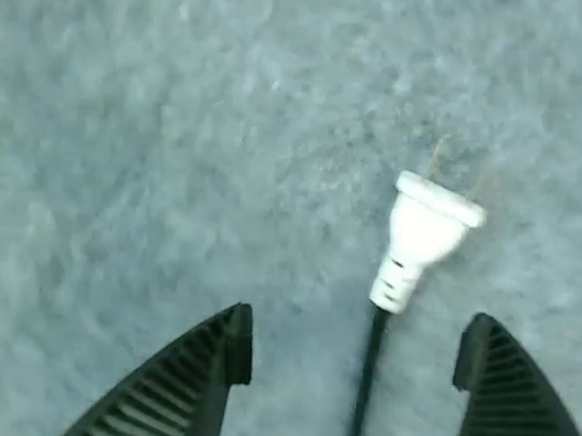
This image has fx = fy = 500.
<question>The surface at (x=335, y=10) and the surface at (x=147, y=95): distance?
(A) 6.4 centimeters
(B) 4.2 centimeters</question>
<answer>(A) 6.4 centimeters</answer>
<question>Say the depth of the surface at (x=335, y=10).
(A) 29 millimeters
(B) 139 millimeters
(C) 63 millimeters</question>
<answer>(B) 139 millimeters</answer>
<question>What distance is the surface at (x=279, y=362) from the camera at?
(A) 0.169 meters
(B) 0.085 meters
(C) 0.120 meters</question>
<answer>(A) 0.169 meters</answer>
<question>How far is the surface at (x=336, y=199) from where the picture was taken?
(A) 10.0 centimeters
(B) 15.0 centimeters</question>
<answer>(B) 15.0 centimeters</answer>
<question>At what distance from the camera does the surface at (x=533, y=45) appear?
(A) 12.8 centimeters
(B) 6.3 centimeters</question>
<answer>(A) 12.8 centimeters</answer>
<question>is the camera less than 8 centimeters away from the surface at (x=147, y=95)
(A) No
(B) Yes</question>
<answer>(A) No</answer>
